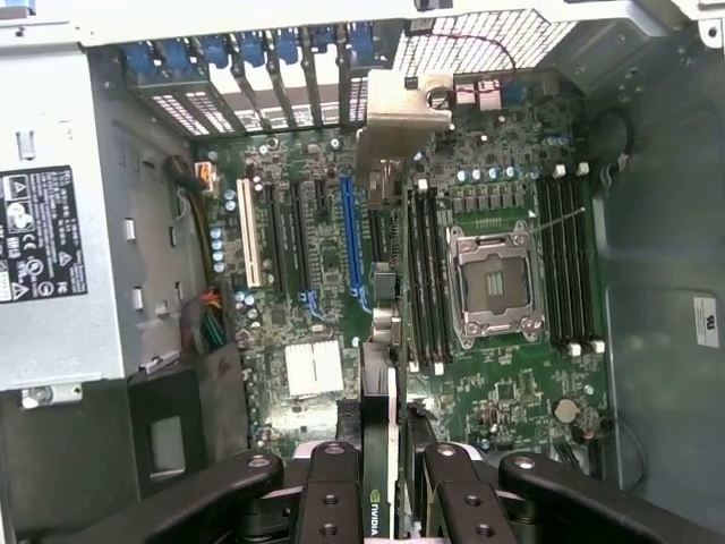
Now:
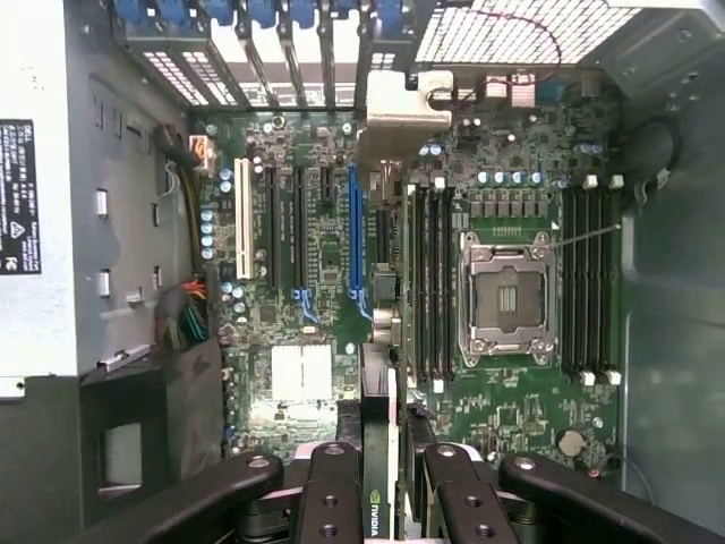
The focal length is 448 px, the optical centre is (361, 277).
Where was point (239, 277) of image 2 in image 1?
[250, 285]
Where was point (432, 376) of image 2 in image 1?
[432, 360]
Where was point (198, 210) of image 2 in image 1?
[208, 229]
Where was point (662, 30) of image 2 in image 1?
[601, 35]
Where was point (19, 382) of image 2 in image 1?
[77, 387]
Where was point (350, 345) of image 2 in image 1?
[355, 338]
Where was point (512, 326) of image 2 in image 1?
[501, 308]
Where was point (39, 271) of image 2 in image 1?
[85, 291]
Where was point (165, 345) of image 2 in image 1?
[191, 350]
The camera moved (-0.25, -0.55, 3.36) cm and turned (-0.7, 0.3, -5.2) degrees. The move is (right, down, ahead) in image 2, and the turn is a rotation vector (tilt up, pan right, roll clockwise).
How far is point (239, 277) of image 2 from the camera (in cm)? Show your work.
Match in image 1: (250, 285)
Lens distortion: small
With the camera's turn undone = (250, 285) rotated by (0.7, -0.3, 5.2) degrees = (247, 269)
Disparity in x = 247 - 239 = 8 px, too small to triangulate
Depth: about 32.0 cm
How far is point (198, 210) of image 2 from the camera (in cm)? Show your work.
Match in image 1: (208, 229)
Lens distortion: small
With the camera's turn undone = (208, 229) rotated by (0.7, -0.3, 5.2) degrees = (210, 210)
Disparity in x = 210 - 198 = 12 px
Pixels from centre = 210 - 361 = -151 px
Depth = (focal length * move right - pixels from centre * move ahead) / disparity = (448 * (-0.25) - (-151) * 3.36) / 12 = (-112 - (-507.36)) / 12 = 395.36 / 12 = 32.9 cm
